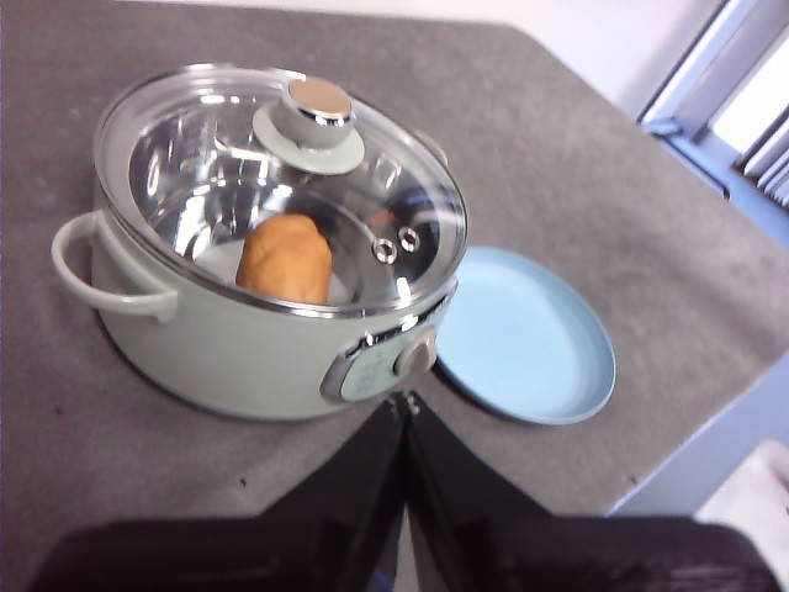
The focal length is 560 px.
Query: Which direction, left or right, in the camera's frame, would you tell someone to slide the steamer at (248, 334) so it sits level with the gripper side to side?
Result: right
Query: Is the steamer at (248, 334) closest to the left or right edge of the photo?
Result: left
